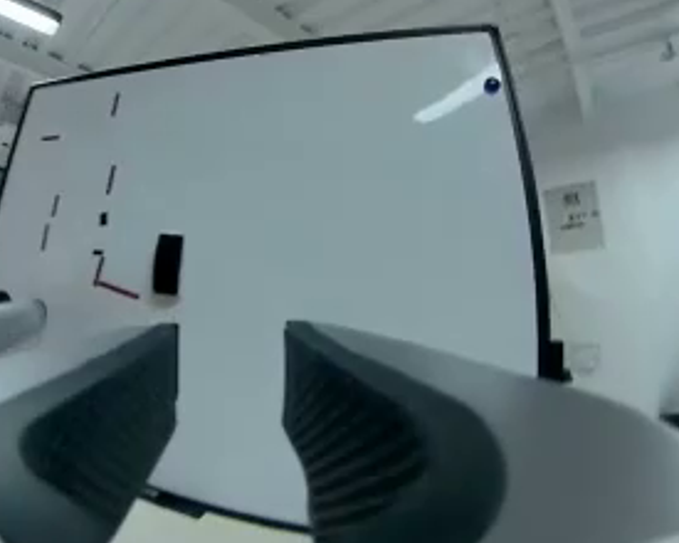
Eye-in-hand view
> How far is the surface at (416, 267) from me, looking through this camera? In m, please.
Depth: 0.617 m.
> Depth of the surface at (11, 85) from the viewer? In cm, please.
Estimated at 225.0 cm.
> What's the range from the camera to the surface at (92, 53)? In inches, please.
Estimated at 82.8 in.
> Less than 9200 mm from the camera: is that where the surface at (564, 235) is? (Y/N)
Y.
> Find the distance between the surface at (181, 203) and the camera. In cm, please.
It's roughly 65.6 cm from the lens.
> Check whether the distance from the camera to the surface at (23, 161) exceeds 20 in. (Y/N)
Y.
